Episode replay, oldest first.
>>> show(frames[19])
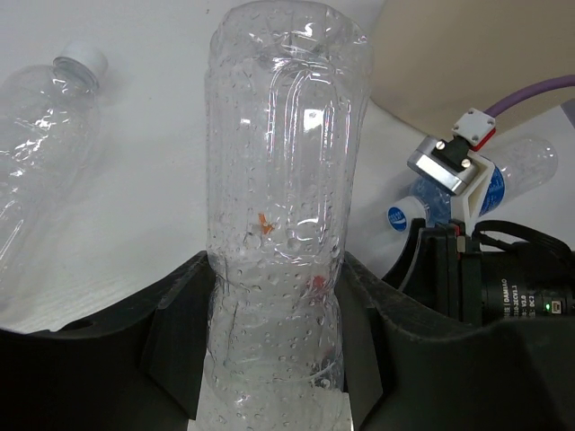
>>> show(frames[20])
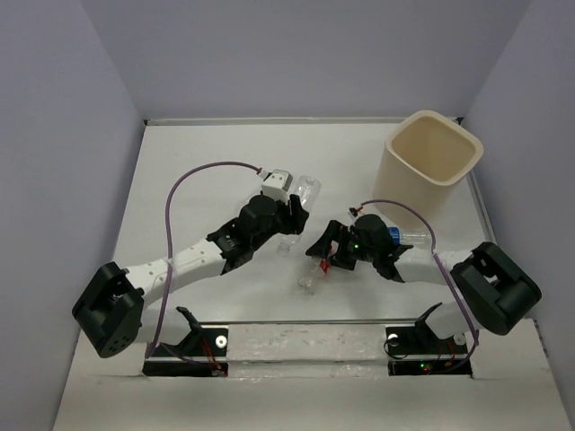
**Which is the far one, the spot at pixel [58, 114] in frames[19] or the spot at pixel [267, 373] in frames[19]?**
spot at pixel [58, 114] in frames[19]

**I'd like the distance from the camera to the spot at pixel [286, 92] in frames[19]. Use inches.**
4.2

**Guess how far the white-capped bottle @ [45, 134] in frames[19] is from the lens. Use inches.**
10.3

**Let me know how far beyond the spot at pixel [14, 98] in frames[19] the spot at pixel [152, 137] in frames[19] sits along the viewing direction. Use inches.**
2.1

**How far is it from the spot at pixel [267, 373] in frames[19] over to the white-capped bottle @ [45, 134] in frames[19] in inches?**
10.0

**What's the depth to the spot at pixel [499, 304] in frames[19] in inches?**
8.1

